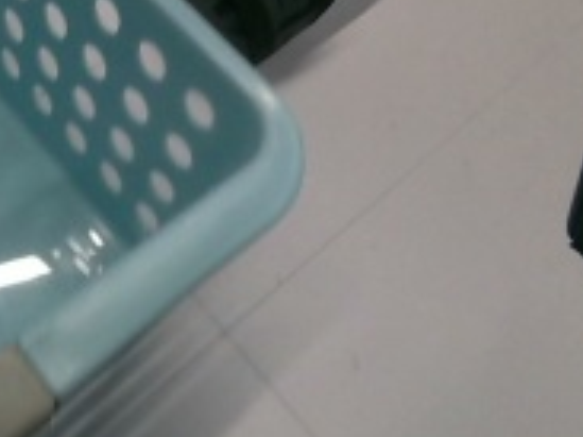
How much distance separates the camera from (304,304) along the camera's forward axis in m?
0.208

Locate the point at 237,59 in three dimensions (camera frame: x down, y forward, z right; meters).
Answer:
(-0.031, 0.131, -0.011)

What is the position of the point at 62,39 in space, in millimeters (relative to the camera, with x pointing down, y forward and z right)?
(-43, 158, -55)

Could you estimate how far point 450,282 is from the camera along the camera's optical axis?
0.752ft

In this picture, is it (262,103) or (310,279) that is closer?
(262,103)

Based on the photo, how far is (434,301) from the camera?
0.224 metres

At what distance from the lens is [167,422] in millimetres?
179

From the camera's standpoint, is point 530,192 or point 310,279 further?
point 530,192

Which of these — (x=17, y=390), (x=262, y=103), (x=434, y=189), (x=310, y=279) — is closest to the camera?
(x=17, y=390)

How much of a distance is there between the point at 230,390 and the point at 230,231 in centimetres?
8.7

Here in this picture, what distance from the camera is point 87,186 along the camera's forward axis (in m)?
0.189

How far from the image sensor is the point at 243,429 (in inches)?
7.29

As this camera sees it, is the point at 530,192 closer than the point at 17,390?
No

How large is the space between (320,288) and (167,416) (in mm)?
60

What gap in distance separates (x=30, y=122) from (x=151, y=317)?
11.3 centimetres

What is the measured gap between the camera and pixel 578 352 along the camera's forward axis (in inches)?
9.24

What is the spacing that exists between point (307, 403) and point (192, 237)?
9.9 cm

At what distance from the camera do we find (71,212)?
0.191 metres

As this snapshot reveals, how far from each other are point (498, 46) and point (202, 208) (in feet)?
0.697

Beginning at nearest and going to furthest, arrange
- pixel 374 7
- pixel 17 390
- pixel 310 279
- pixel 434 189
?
pixel 17 390, pixel 310 279, pixel 434 189, pixel 374 7

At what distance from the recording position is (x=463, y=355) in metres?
0.219

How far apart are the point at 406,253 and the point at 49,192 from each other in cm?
11.2

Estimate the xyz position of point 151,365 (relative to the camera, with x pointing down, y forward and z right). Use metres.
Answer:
(0.039, 0.184, -0.038)
